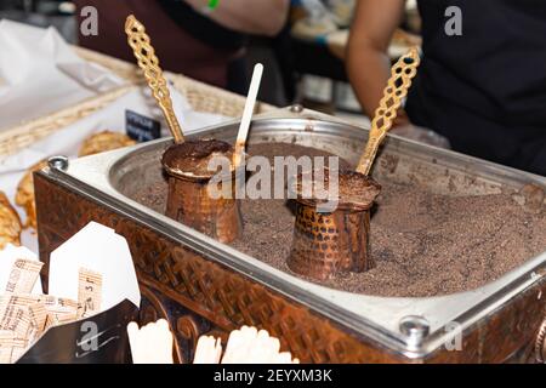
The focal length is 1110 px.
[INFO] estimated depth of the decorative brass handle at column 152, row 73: 103 cm
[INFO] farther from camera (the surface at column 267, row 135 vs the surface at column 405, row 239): The surface at column 267, row 135
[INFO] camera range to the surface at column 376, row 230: 104 cm
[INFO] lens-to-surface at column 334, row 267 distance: 93 cm
